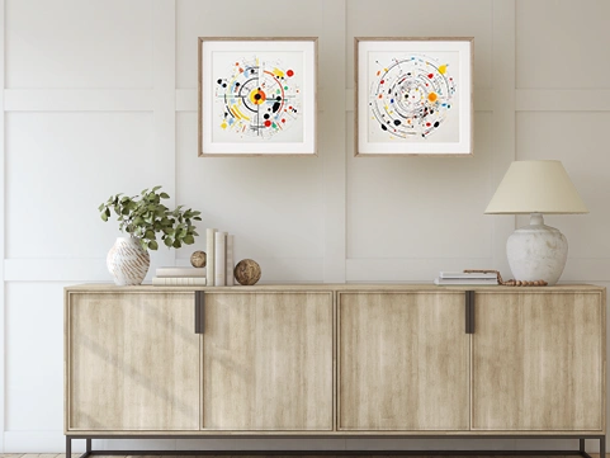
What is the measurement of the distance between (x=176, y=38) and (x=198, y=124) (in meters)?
0.47

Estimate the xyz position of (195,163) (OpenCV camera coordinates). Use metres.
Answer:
(-0.51, -0.31, 3.59)

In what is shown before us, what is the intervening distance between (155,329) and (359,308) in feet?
2.78

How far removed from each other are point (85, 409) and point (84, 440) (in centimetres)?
48

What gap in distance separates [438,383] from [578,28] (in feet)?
5.85

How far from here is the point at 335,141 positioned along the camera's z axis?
355cm

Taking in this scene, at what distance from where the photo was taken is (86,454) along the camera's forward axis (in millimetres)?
3433

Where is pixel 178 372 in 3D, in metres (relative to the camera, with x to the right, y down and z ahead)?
(-0.52, 0.59, 3.17)

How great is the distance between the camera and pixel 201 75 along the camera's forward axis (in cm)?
342

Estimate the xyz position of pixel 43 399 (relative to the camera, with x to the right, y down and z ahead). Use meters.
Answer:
(-1.22, 0.79, 3.62)

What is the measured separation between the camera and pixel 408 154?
340cm

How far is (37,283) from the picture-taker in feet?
11.9

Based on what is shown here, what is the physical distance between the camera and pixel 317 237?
357 cm

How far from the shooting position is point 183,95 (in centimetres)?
358

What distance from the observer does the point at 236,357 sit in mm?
3161

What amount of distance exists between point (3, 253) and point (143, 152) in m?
0.80

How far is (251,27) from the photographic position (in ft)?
11.7

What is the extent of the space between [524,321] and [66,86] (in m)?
2.33
